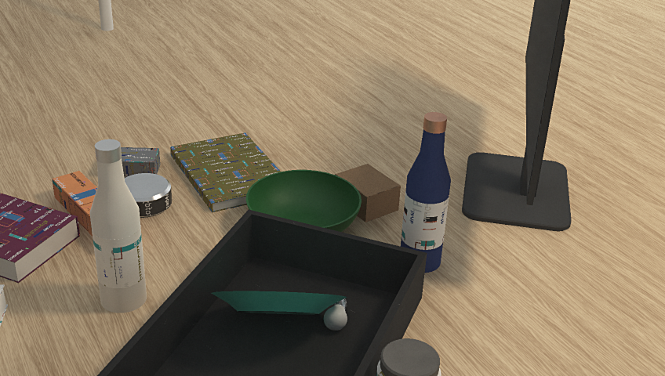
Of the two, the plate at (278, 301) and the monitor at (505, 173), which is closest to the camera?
the plate
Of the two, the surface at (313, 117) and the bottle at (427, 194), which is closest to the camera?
the bottle at (427, 194)
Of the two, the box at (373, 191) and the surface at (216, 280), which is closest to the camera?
the surface at (216, 280)
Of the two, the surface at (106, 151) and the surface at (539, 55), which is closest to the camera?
the surface at (106, 151)
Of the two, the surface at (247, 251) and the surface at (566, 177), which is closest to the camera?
the surface at (247, 251)
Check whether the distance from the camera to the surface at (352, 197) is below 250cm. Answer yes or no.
yes
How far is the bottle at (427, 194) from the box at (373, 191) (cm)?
18cm
